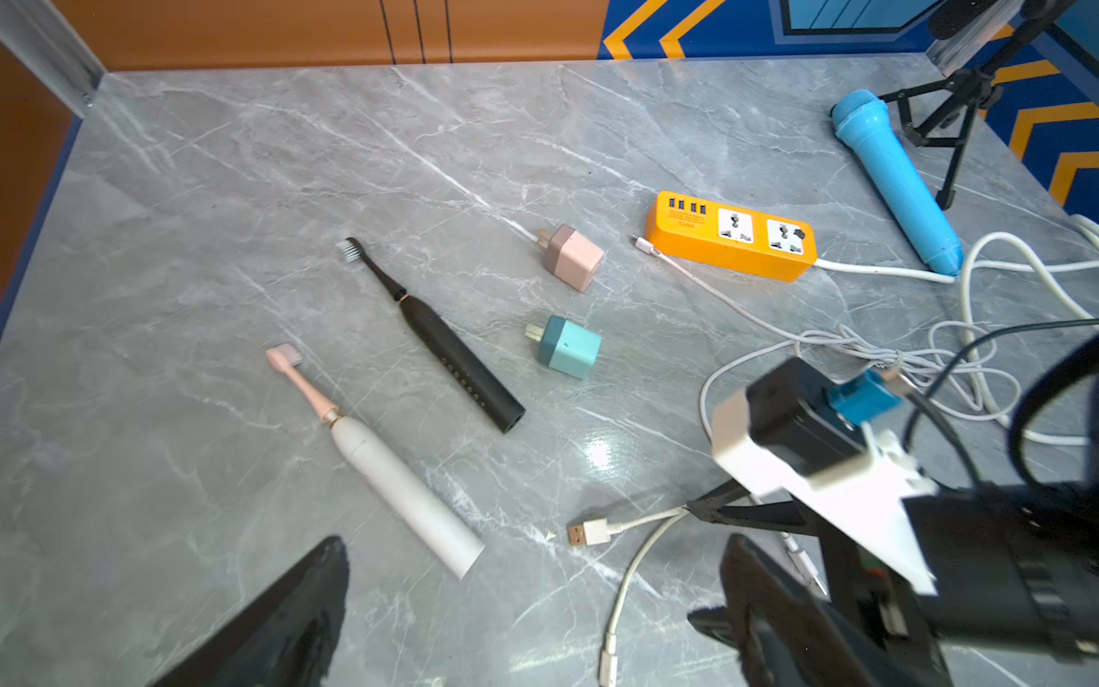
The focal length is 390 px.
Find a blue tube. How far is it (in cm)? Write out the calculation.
Location: (860, 115)
Edge pixels: (847, 95), (945, 274)
Apparent size = √((945 - 847)² + (274 - 95)²) = 204 px
Physical size ≈ 22.9 cm
Depth = focal length × physical size / apparent size = 390 × 22.9 / 204 = 43.8 cm
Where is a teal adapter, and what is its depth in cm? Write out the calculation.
Location: (570, 344)
Edge pixels: (549, 366), (571, 322)
Apparent size = √((571 - 549)² + (366 - 322)²) = 49 px
Physical size ≈ 3.9 cm
Depth = focal length × physical size / apparent size = 390 × 3.9 / 49 = 31.0 cm
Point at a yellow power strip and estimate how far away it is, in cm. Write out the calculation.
Location: (730, 237)
Edge pixels: (648, 218), (817, 257)
Apparent size = √((817 - 648)² + (257 - 218)²) = 173 px
Physical size ≈ 16.6 cm
Depth = focal length × physical size / apparent size = 390 × 16.6 / 173 = 37.4 cm
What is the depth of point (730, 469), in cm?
15.9
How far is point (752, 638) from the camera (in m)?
0.085
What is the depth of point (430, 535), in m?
0.254
